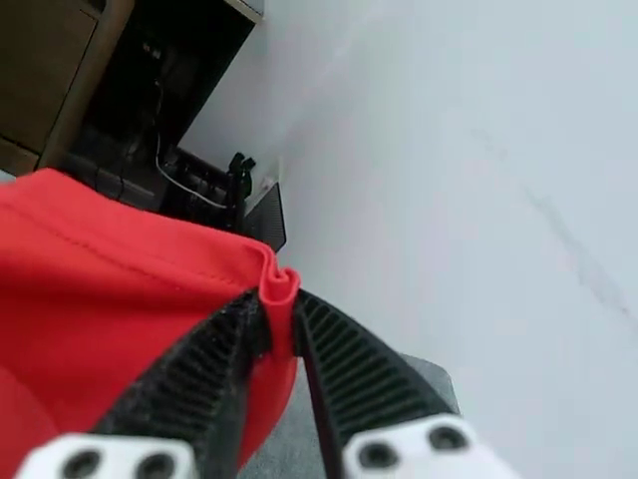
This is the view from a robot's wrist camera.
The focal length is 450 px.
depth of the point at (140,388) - 9 cm
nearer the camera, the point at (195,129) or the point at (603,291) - the point at (603,291)
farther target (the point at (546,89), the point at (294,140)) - the point at (294,140)
